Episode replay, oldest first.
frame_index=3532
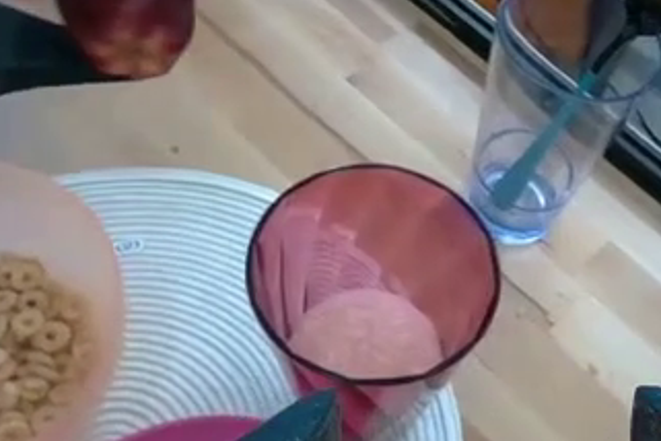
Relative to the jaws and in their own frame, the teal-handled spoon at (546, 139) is 4.8 centimeters to the right, 1.7 centimeters up and 26.2 centimeters forward.
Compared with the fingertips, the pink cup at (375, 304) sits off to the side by 3.8 centimeters to the left.
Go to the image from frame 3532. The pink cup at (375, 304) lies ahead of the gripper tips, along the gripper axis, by 21.8 centimeters.
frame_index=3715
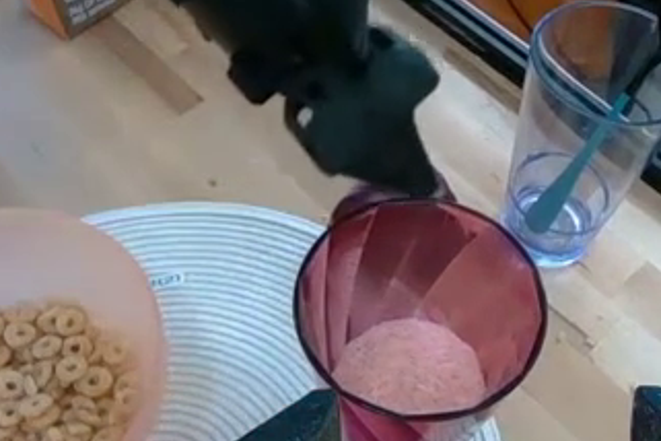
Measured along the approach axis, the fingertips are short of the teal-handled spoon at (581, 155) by 25.1 centimeters.
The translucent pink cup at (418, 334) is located 22.2 centimeters from the end effector's fingertips.
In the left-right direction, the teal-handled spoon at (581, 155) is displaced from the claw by 6.5 centimeters to the right.
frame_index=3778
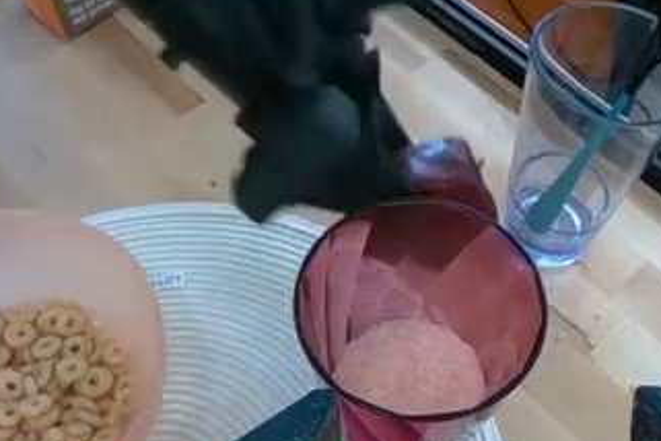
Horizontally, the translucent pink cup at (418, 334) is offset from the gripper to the left.
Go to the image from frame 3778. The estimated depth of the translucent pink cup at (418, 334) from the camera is 33.0 centimeters.
